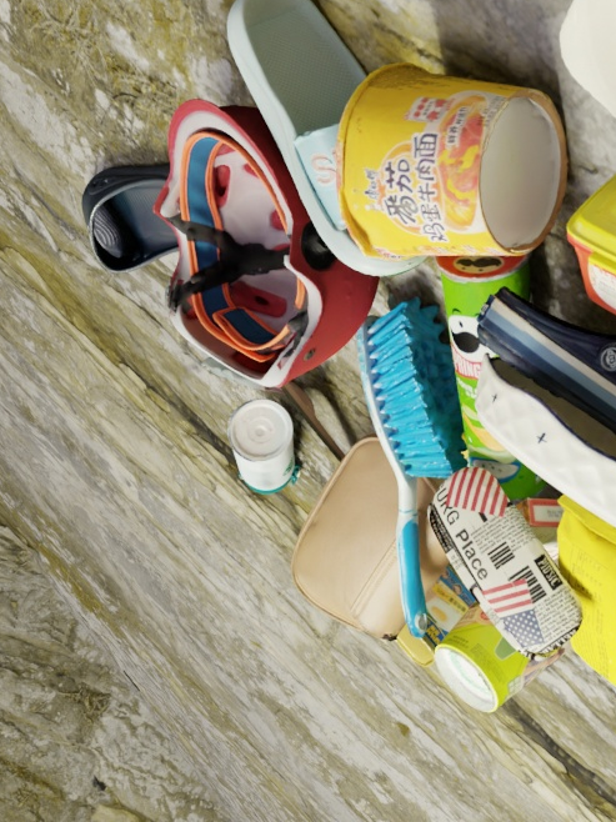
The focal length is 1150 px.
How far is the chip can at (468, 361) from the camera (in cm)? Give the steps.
Edge pixels: (496, 257), (510, 497)
Physical span across the line of sight ≈ 19.3 cm
Span in the image = √((510 − 496)² + (497 − 257)²) = 240 px
Distance = focal length × physical span ÷ span in the image = 1150 × 19.3 ÷ 240 = 92.5 cm
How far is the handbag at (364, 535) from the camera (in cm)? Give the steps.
Edge pixels: (387, 458), (296, 585)
Physical span across the line of sight ≈ 15.6 cm
Span in the image = √((387 − 296)² + (585 − 458)²) = 156 px
Distance = focal length × physical span ÷ span in the image = 1150 × 15.6 ÷ 156 = 115.0 cm
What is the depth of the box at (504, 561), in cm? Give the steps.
Edge pixels: (443, 481), (563, 645)
Physical span across the line of sight ≈ 16.6 cm
Span in the image = √((563 − 443)² + (645 − 481)²) = 203 px
Distance = focal length × physical span ÷ span in the image = 1150 × 16.6 ÷ 203 = 94.0 cm
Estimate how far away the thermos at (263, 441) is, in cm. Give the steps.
Edge pixels: (263, 399), (263, 495)
Physical span across the line of sight ≈ 10.7 cm
Span in the image = 495 − 399 = 96 px
Distance = focal length × physical span ÷ span in the image = 1150 × 10.7 ÷ 96 = 128.2 cm
